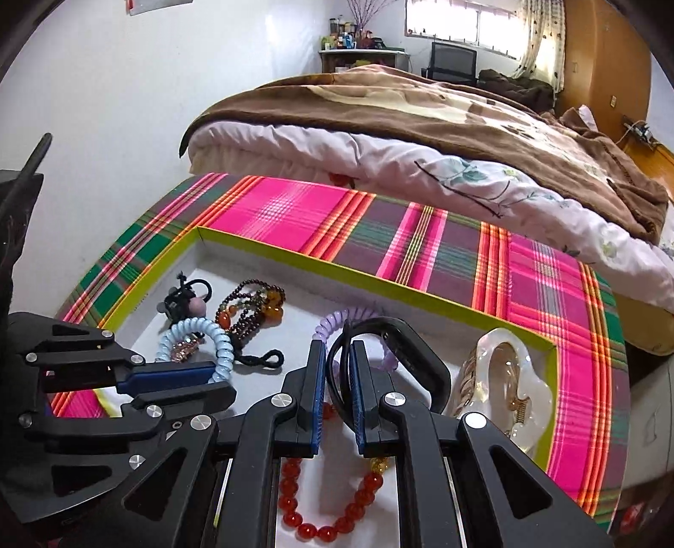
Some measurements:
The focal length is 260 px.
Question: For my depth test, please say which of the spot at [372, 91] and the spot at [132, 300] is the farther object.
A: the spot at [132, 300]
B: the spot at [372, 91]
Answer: B

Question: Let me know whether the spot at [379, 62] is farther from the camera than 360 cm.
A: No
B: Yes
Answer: A

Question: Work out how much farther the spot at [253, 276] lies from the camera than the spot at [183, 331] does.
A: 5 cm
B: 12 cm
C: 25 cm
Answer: A

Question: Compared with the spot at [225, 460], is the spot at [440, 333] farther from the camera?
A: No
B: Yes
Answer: B

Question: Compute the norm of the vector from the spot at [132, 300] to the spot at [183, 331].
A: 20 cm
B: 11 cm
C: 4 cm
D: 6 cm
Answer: D

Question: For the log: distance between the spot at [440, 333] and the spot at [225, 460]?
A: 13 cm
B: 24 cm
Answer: A

